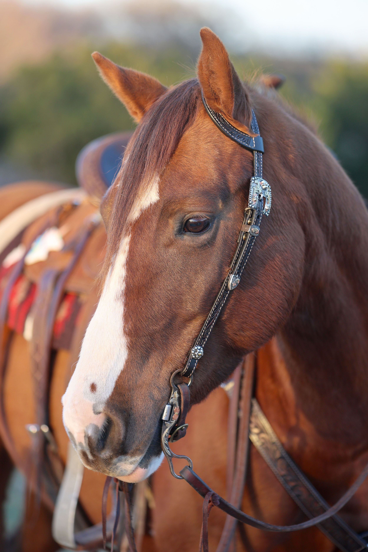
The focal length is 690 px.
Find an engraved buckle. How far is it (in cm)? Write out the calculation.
Position in the image: (260, 193)
Opposite edges: (255, 176), (266, 216)
Apparent size = √((266 - 255)² + (216 - 176)²) = 41 px
True size ≈ 6.0 cm
Distance from the camera = focal length · true size / apparent size = 690 · 6.0 / 41 = 101.0 cm
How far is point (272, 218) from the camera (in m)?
1.054
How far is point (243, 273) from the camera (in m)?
1.035
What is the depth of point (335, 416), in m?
1.185
